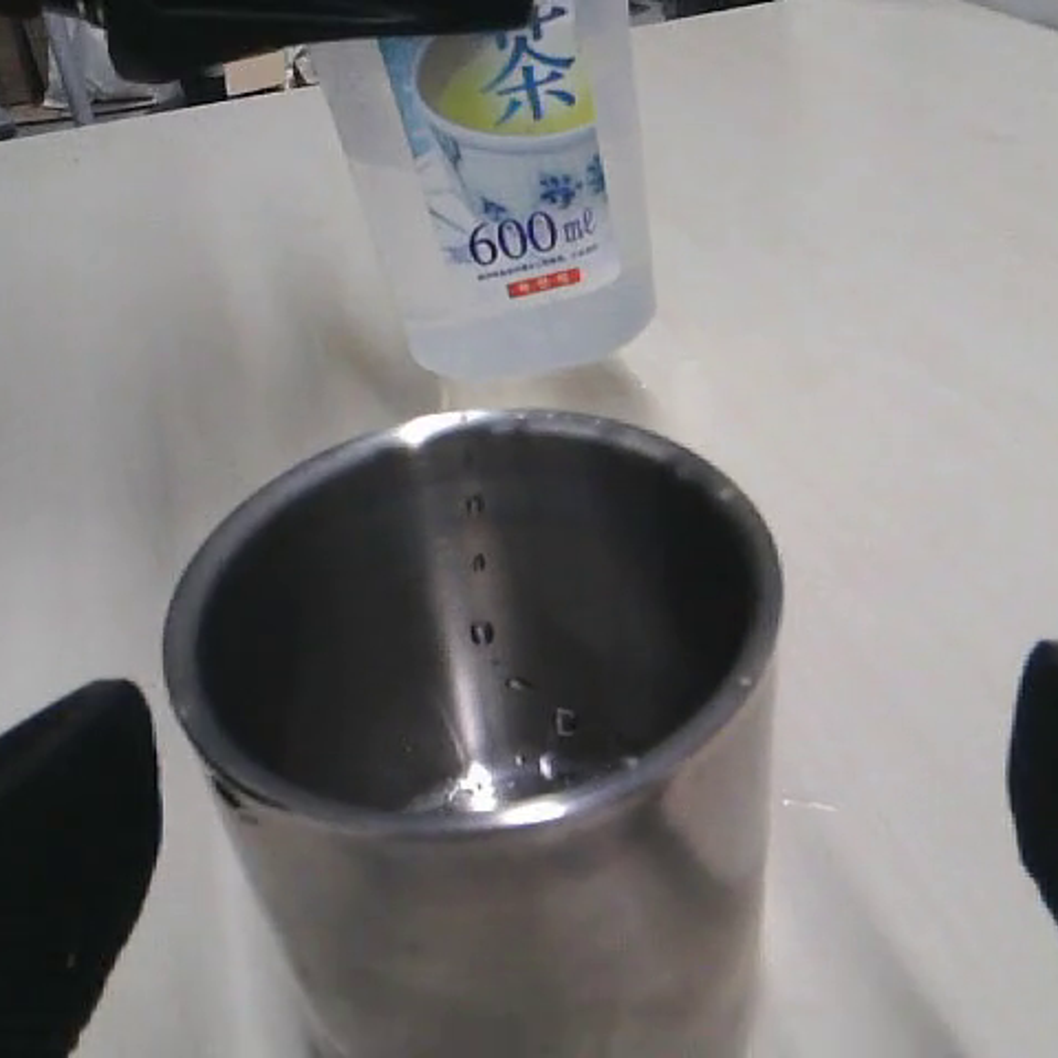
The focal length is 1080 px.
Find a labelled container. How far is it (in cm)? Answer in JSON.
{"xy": [508, 199], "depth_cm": 22.7}
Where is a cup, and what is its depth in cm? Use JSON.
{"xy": [477, 752], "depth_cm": 18.3}
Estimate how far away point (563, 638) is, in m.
0.175
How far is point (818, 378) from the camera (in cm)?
30.9
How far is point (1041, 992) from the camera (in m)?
0.167
